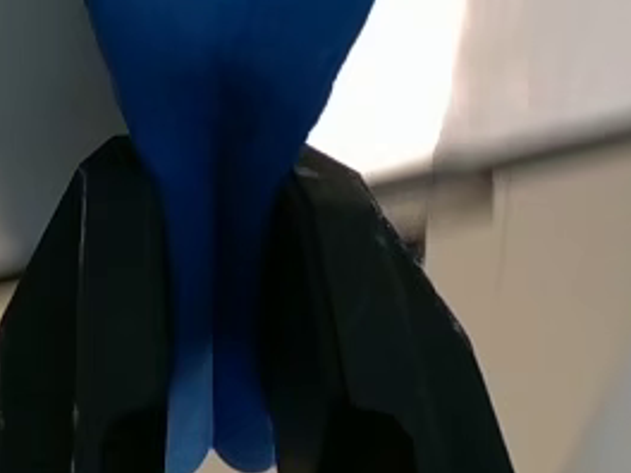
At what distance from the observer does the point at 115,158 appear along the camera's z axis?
4.26 inches

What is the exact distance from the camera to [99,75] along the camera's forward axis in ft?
0.437

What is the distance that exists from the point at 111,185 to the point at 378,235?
0.030 m

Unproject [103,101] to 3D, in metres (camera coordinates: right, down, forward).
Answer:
(-0.031, -0.020, 0.135)

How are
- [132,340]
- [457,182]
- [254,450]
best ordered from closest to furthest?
1. [132,340]
2. [254,450]
3. [457,182]

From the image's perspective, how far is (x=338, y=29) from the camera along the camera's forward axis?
0.352 ft

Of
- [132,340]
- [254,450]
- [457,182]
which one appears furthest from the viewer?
[457,182]

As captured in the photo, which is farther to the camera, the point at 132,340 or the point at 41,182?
the point at 41,182

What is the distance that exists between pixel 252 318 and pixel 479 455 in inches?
1.51

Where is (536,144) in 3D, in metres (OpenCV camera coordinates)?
(0.037, -0.016, 0.171)

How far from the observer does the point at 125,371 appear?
3.26 inches

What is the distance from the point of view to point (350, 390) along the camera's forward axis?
85 millimetres

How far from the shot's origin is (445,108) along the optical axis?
0.159 m

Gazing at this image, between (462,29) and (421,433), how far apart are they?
0.086m

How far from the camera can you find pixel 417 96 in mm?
156

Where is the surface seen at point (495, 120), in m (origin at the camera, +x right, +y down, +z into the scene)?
(0.029, -0.020, 0.164)

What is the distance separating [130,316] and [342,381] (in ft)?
0.065

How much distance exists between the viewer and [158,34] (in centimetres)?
10.3

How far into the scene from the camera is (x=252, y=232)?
0.112 meters

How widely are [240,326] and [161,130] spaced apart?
0.026m

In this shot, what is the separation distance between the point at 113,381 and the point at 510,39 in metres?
0.100

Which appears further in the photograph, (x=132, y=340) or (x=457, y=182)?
(x=457, y=182)
